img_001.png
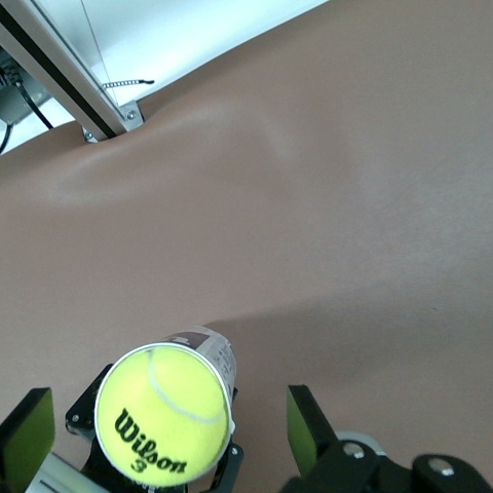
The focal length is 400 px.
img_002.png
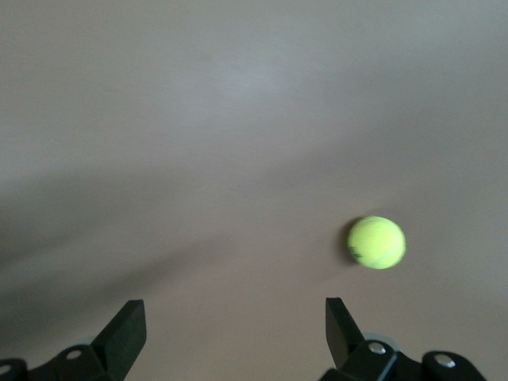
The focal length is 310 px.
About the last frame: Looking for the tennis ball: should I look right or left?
right
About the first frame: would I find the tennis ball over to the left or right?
left
